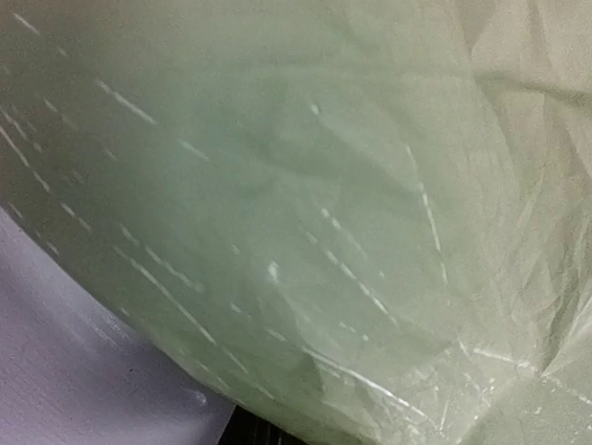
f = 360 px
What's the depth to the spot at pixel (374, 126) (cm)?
8.1
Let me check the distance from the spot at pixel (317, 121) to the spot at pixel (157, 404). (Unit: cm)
8.4
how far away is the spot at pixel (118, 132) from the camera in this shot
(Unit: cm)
6.6
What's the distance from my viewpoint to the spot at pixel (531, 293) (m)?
0.107
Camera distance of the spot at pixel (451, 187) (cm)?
8.8
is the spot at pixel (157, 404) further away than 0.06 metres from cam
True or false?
True.
